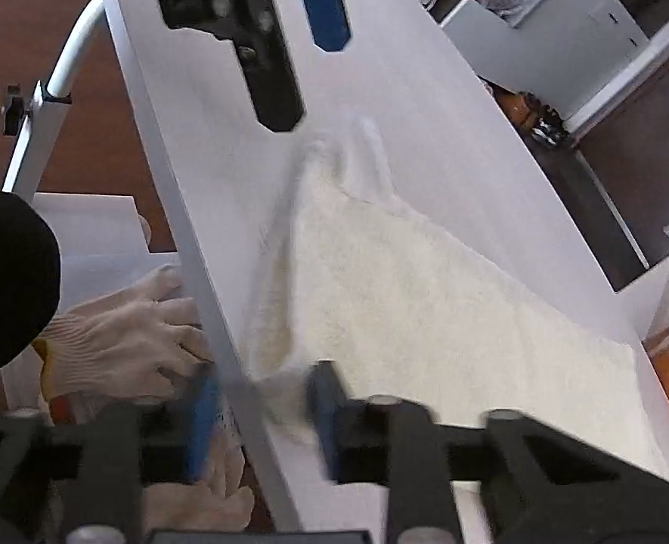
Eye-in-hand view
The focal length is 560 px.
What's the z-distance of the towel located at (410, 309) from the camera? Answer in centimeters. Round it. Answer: 23 centimetres
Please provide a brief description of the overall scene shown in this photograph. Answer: A cream-coloured cloth lies spread on a pale tabletop, with dark gripper parts visible at the top and bottom of the view. To the left, below the level of the tabletop, there are light-coloured work gloves. A dark floor area and pale furniture are visible in the upper right background.
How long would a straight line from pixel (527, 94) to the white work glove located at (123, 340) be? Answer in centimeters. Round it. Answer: 291 centimetres
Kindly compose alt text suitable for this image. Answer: A cream cloth rests on a pale table beneath dark robotic gripper parts.
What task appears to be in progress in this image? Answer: Apparently handling or folding a cloth.
